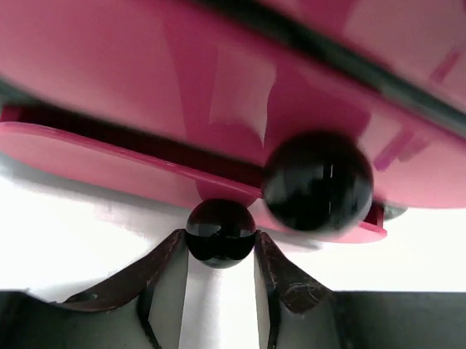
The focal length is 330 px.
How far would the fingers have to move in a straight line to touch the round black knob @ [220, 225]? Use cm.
2.0
